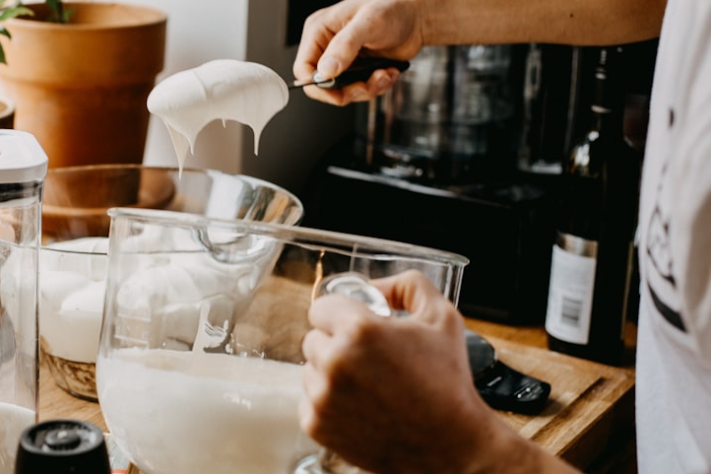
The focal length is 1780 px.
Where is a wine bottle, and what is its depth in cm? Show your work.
Location: (596, 229)
Endpoints: (584, 356), (616, 48)
Size in the image = sqrt((616 - 584)**2 + (356 - 48)**2) = 310 px
Actual size ~ 27.2 cm
Distance from the camera = focal length * actual size / size in the image = 1780 * 27.2 / 310 = 156.2 cm
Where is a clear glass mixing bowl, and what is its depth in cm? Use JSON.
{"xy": [228, 351], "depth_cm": 116.4}
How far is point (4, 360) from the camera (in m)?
1.248
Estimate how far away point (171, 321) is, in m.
1.161
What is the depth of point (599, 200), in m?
1.565
